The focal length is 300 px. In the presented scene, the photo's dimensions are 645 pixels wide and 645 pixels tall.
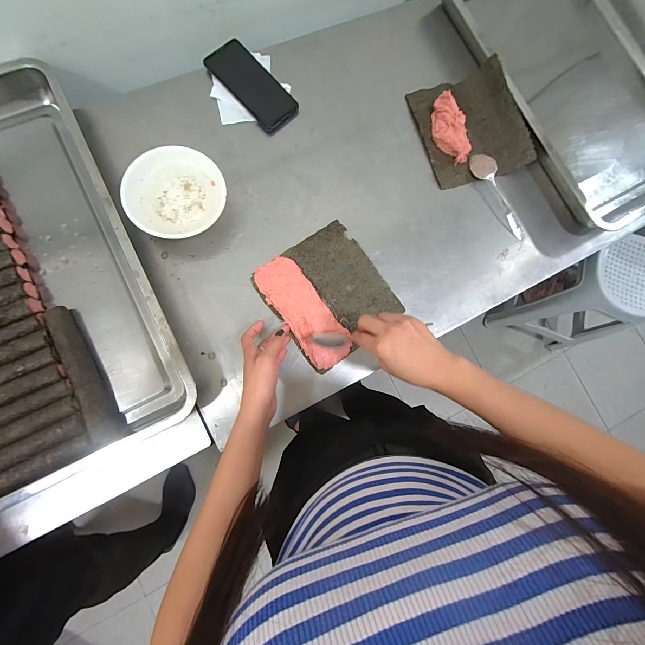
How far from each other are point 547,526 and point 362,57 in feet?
2.342

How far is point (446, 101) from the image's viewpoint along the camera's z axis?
53.0 cm

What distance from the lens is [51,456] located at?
15.78 inches

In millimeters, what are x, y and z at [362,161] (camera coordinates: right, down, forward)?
(71, -285, 532)

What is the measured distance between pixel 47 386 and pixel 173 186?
1.124 feet

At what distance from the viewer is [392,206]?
0.532 m

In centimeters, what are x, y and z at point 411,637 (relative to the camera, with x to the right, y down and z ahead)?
(3.5, 12.6, 12.1)

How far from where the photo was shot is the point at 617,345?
1392 mm

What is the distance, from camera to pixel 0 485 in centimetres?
38.8

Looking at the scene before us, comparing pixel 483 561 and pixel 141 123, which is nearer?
pixel 483 561

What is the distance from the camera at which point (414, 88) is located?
0.564 m

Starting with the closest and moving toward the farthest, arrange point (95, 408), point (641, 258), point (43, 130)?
point (95, 408) < point (43, 130) < point (641, 258)

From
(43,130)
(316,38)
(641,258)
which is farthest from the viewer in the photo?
(641,258)

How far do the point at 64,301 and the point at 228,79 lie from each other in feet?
1.495

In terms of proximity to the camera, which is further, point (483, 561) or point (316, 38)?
point (316, 38)

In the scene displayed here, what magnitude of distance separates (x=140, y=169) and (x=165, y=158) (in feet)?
0.136

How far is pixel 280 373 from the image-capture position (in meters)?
0.474

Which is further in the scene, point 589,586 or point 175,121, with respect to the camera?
point 175,121

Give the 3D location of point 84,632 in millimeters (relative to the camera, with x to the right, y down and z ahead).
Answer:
(-816, 1061, 1033)

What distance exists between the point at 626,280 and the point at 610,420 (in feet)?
2.506

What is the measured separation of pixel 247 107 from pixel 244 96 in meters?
0.019

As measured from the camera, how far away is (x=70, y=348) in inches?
16.75

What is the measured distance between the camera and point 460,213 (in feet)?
1.803
